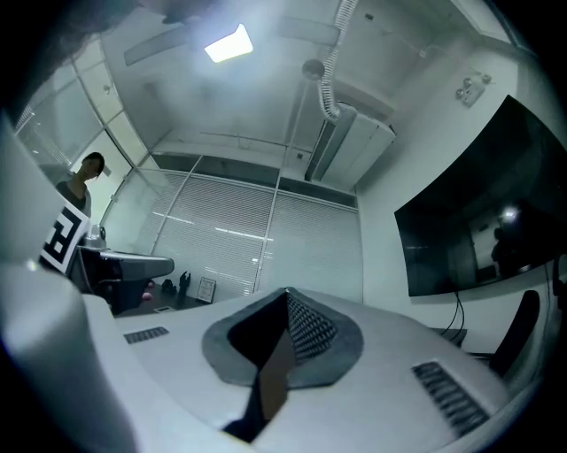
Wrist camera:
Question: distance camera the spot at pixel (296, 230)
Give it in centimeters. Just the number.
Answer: 161.7

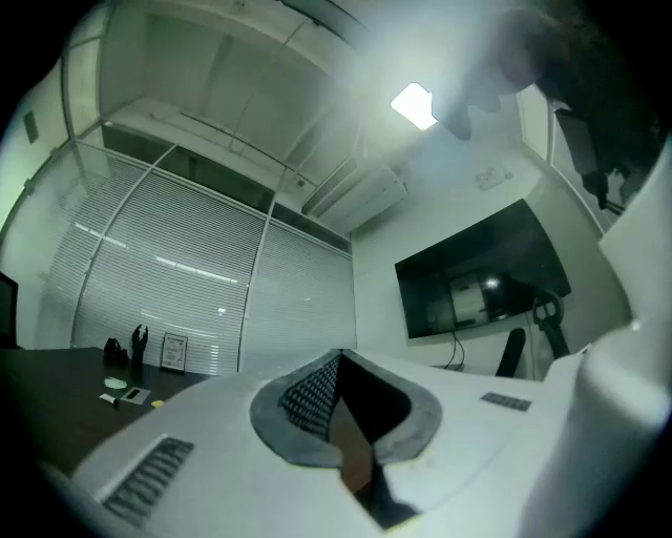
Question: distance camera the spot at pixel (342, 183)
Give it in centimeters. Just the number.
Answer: 163.6

